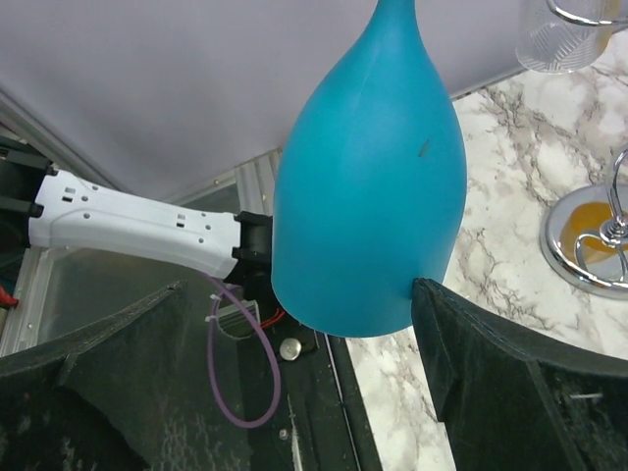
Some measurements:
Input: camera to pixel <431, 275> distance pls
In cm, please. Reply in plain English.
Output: The distance from the camera to pixel <431, 275> is 14.9 cm.
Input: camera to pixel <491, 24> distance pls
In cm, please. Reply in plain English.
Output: The distance from the camera to pixel <491, 24> is 60.4 cm.
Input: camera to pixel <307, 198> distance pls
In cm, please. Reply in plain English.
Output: The distance from the camera to pixel <307, 198> is 13.2 cm.
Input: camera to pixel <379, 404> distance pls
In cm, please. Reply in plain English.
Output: The distance from the camera to pixel <379, 404> is 44.1 cm.
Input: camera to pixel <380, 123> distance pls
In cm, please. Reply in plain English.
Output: The distance from the camera to pixel <380, 123> is 11.8 cm.
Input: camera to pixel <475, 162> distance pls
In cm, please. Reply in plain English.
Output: The distance from the camera to pixel <475, 162> is 56.8 cm.
